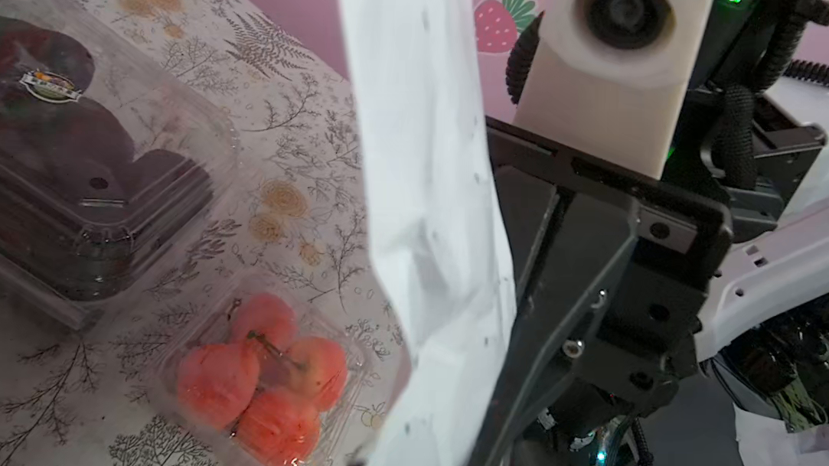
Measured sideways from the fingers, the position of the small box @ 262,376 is ten centimetres to the left.
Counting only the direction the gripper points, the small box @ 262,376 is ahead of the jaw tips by fourteen centimetres.
